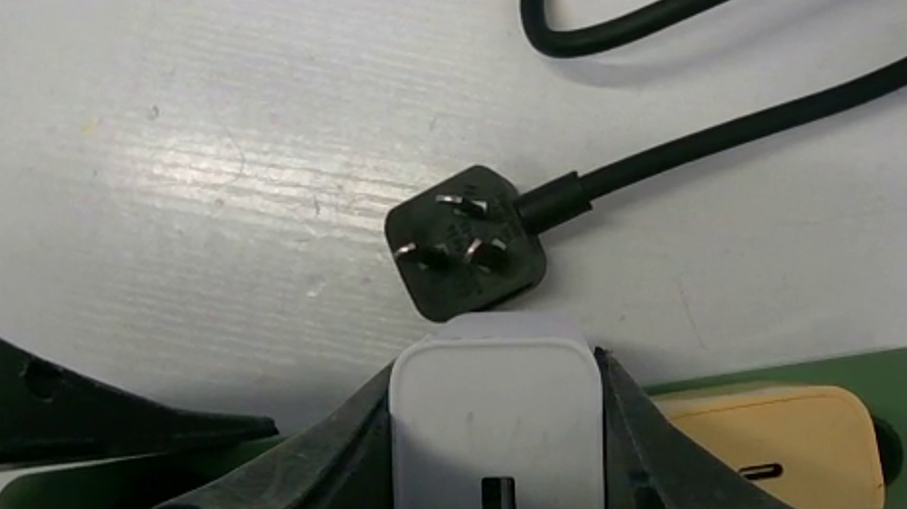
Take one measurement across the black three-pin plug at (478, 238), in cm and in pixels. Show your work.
Physical size ≈ 5.1 cm
Edge pixels: (403, 276), (579, 188)
Apparent size = √((579 − 403)² + (276 − 188)²) = 197 px
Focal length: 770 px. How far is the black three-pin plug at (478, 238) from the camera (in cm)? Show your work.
Depth = focal length × physical size ÷ apparent size = 770 × 5.1 ÷ 197 = 19.9 cm
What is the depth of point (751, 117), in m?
0.20
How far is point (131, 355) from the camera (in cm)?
22.0
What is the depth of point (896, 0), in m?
0.21
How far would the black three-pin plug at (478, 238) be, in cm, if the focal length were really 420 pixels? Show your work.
Depth = focal length × physical size ÷ apparent size = 420 × 5.1 ÷ 197 = 10.9 cm
